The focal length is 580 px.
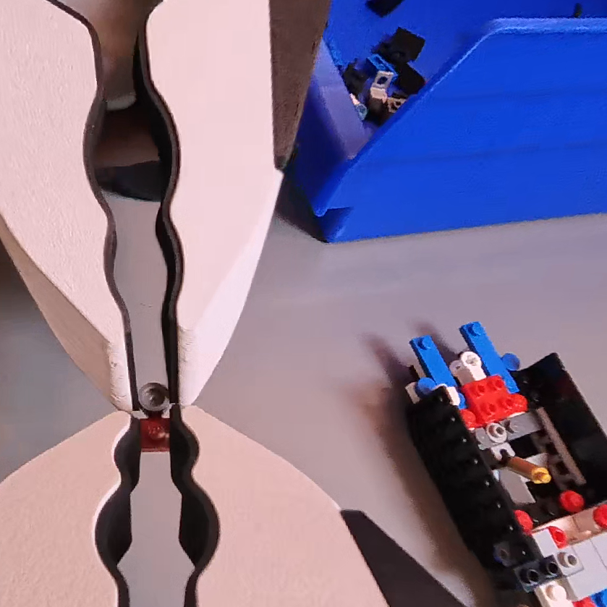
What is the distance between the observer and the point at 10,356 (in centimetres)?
19.4

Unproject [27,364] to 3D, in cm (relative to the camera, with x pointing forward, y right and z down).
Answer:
(19.5, -9.8, 2.0)

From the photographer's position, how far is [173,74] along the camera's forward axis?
0.134 metres

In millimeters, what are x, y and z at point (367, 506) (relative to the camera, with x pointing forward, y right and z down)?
(213, 23, 73)

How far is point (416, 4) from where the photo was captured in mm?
393

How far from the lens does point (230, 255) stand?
0.441 feet

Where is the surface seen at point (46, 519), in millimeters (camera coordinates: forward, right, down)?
(81, -40, 33)

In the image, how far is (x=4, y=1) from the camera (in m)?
0.127

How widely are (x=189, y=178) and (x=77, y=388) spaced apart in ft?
0.327

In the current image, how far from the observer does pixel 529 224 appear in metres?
0.329

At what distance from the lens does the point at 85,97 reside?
12.9 cm

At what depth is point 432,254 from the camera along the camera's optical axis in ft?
0.971

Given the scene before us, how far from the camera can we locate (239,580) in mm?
76
